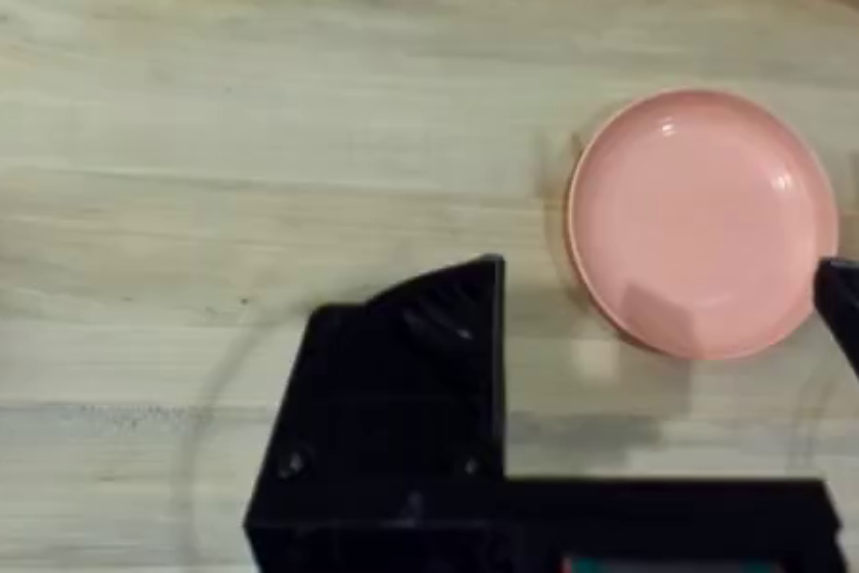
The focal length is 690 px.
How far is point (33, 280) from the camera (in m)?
0.412
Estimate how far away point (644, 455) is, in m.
0.435
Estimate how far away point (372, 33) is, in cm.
45.8
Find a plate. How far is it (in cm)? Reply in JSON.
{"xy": [698, 204], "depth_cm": 46.3}
